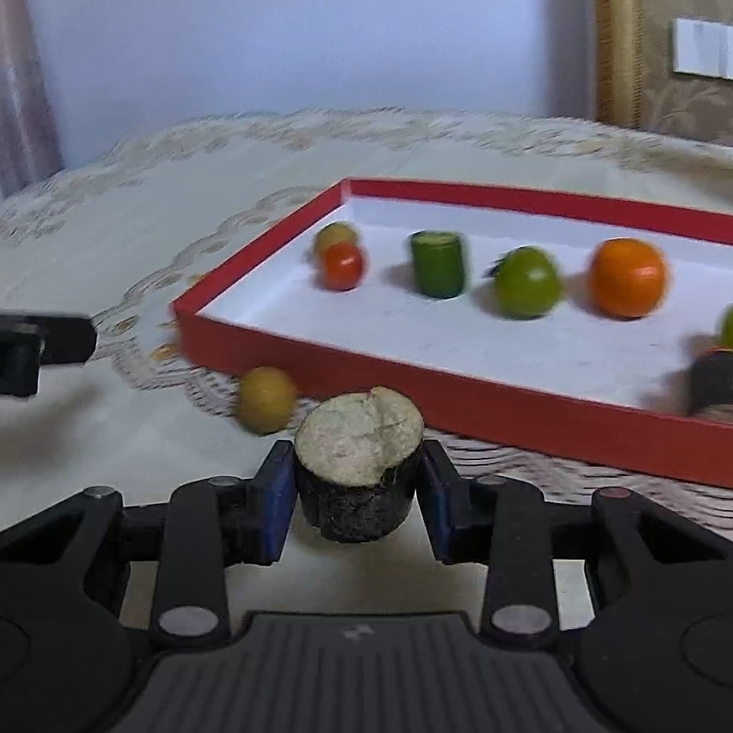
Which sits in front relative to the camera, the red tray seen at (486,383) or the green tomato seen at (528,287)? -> The red tray
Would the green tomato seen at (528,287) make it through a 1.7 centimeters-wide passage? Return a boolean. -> False
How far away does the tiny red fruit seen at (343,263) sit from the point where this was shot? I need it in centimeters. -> 31 centimeters
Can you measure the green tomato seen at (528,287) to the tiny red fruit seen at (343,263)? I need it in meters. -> 0.10 meters
